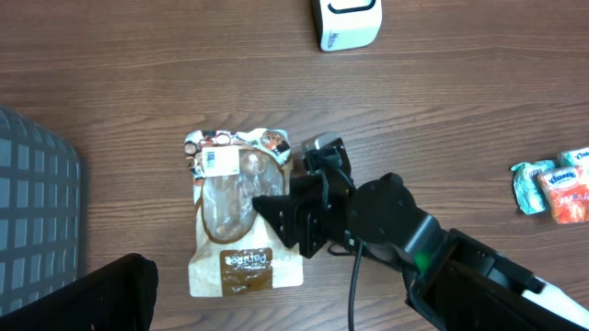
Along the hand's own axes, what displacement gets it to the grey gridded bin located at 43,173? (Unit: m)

left: 0.27 metres, down: 0.07 metres, forward: 0.21 metres

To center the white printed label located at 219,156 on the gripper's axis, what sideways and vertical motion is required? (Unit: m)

left: 0.11 metres, down: 0.10 metres

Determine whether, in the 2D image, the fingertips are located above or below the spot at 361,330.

above

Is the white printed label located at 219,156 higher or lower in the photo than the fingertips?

higher

